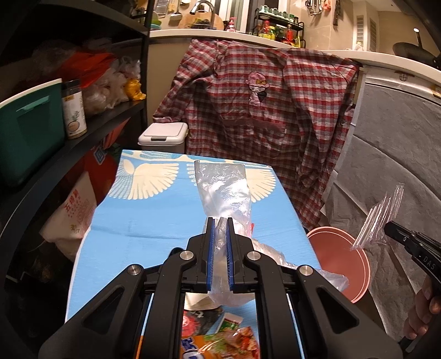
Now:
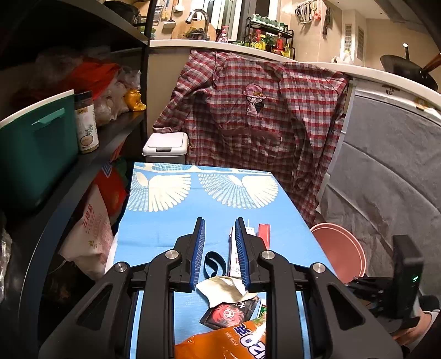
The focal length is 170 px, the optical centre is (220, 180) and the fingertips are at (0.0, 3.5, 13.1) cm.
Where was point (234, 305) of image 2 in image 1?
[191, 313]
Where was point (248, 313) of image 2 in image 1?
[206, 326]
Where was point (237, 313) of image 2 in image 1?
[193, 322]
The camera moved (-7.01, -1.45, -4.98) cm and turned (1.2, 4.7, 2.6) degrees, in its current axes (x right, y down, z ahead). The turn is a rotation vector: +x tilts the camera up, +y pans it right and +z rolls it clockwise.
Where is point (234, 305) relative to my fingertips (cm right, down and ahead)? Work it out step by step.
In image 1: (191, 313)
Lens distortion: too large to triangulate
Estimated depth ≈ 22.9 cm
Right of the camera ≈ 2.3 cm
Down from the camera ≈ 21.1 cm
From the fingertips = (right, down, depth) - fingertips = (2.3, 21.1, 22.9) - (0.0, 3.5, 13.1) = (2.3, 17.6, 9.8) cm
If I closed now, would that point be between the fingertips? no
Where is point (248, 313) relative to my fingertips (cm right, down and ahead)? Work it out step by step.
In image 1: (206, 326)
Lens distortion: too large to triangulate
Estimated depth ≈ 21.6 cm
Right of the camera ≈ 4.6 cm
Down from the camera ≈ 22.3 cm
From the fingertips = (right, down, depth) - fingertips = (4.6, 22.3, 21.6) - (0.0, 3.5, 13.1) = (4.6, 18.8, 8.5) cm
If I closed now, would that point be between the fingertips? no
